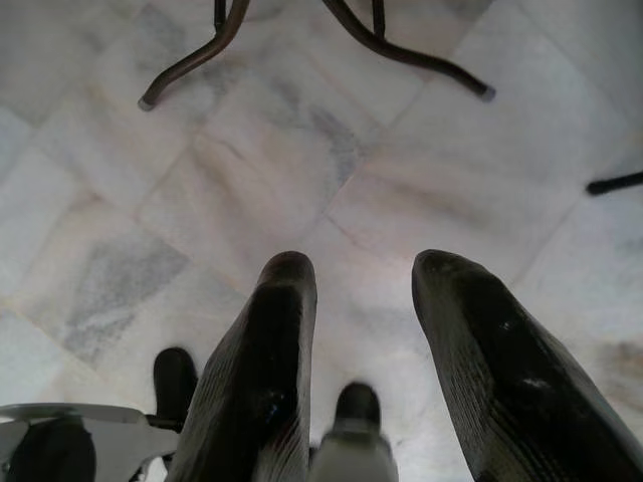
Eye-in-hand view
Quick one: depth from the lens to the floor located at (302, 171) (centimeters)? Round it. 72 centimeters
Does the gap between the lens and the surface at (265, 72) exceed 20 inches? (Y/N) Y
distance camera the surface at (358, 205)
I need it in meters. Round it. 0.70 meters
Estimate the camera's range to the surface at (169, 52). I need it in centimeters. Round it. 81 centimeters
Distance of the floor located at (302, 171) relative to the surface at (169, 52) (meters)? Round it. 0.38 meters
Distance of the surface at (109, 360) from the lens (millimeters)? 681 millimeters
